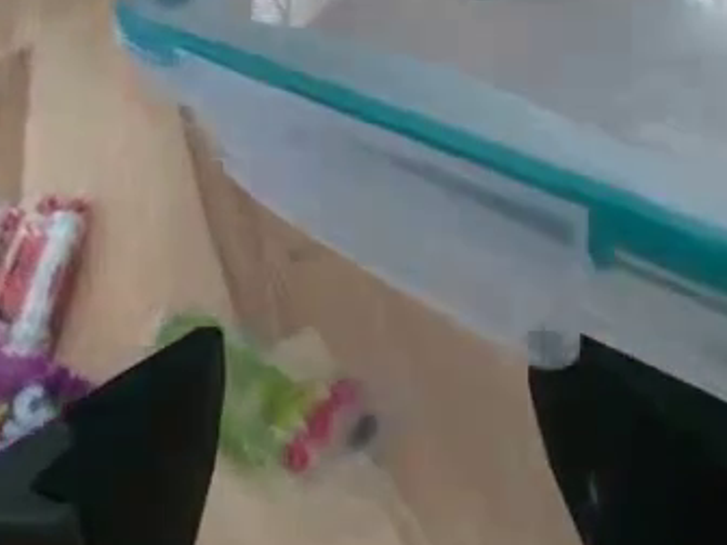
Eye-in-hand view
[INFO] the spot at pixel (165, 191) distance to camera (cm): 24.5
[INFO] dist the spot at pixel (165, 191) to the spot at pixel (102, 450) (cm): 19.0
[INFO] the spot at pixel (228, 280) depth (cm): 20.4
